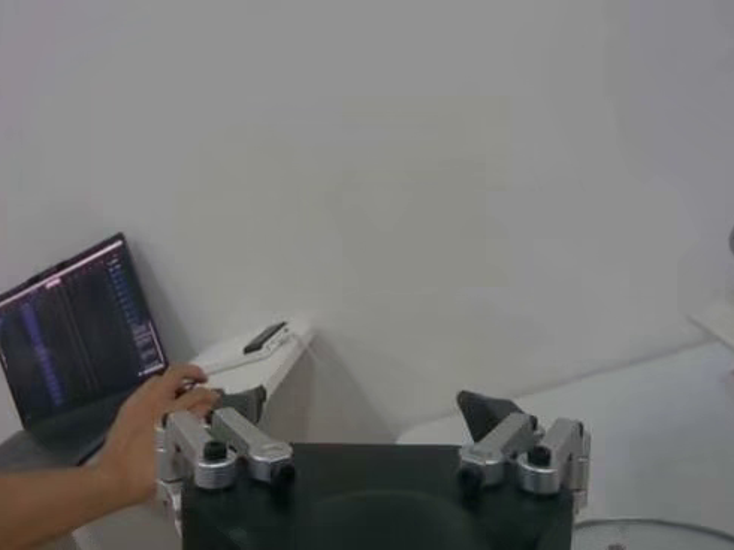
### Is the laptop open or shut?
Open

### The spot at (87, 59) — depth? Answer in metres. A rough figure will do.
0.69

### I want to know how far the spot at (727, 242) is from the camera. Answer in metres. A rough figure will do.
0.60

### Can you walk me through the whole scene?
A dark gripper with silver metal linkages and two dark fingers sits at the bottom of the view, facing a plain pale wall. On the left, a person's hand reaches in beside a laptop with a dark screen, near a white surface with a small white and black item on it. Another white surface is on the right, with a thin cable near the bottom corner.

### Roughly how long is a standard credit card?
About 8.6 cm

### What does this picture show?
A robot gripper's view of a pale wall and white surfaces, with a person's hand and a laptop on the left.

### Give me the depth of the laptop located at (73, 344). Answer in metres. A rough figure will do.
0.79

